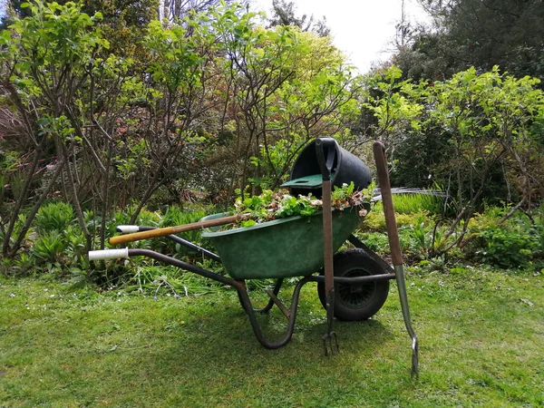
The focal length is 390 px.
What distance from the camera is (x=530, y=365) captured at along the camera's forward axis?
222 centimetres

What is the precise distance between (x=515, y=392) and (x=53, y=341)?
9.14ft

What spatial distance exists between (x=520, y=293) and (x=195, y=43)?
11.4 feet

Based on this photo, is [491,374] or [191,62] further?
[191,62]

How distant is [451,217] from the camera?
20.1ft

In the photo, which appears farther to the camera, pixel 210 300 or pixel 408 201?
pixel 408 201

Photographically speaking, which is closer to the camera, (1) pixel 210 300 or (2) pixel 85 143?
(1) pixel 210 300

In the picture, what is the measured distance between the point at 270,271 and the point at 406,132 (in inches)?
256

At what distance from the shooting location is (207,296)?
11.3 ft

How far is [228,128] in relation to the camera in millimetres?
6734

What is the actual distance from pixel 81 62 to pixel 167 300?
2.14m

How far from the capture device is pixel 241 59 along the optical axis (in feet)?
11.1

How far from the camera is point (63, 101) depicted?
126 inches

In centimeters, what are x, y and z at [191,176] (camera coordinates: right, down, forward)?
(-159, -55, 770)

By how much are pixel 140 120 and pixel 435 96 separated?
4523 millimetres

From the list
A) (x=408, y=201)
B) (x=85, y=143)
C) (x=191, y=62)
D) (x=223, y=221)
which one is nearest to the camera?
(x=223, y=221)

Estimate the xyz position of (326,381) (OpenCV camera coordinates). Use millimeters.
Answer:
(298, 963, 2107)

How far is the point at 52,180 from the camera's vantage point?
3.95 meters

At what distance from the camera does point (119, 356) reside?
2.42 metres

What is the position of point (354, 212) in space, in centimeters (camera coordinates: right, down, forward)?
(52, 5, 247)

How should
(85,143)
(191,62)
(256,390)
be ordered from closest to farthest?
(256,390) < (191,62) < (85,143)

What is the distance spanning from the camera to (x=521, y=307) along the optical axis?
305 cm

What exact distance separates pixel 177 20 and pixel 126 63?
828 mm
